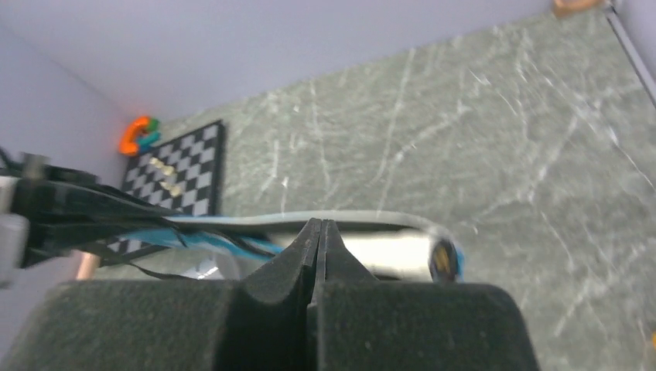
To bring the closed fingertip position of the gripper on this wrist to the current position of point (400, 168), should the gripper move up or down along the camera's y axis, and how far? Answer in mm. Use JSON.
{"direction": "up", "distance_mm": 45}

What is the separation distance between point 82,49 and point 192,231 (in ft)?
2.494

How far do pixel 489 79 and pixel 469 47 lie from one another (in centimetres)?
10.0

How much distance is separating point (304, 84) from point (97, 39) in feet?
1.560

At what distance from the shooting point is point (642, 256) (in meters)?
0.398

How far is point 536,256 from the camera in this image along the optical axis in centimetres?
44.2

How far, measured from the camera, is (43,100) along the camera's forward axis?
0.784 m

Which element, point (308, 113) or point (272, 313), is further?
point (308, 113)

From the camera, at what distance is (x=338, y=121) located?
2.300 feet

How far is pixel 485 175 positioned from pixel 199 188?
578 millimetres

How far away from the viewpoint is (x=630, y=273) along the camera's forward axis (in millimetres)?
395

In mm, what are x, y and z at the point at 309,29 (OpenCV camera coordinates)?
(-52, -322, 699)

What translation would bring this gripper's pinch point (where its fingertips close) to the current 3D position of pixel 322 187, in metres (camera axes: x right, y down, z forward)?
(-0.017, -0.012, 0.488)

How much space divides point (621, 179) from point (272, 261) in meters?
0.534

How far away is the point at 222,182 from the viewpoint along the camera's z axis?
2.468 feet

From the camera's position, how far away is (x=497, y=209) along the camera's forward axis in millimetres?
490

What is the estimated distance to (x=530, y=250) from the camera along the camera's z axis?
0.448 meters

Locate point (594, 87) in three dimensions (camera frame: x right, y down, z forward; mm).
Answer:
(407, -151, 519)

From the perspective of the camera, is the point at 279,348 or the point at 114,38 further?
the point at 114,38

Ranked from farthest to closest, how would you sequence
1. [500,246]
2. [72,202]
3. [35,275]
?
[35,275] → [500,246] → [72,202]

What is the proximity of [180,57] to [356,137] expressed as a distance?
1.542ft

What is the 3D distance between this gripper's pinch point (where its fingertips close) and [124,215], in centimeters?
22.1

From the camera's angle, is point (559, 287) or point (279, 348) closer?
point (279, 348)

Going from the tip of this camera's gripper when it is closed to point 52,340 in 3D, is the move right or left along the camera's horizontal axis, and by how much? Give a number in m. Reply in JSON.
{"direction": "left", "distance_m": 0.020}

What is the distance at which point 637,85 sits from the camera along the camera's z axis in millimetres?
495

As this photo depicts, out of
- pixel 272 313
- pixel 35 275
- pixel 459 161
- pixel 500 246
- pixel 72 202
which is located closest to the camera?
pixel 272 313

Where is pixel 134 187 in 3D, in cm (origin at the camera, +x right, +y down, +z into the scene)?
(-50.4, 0.9, 84.4)
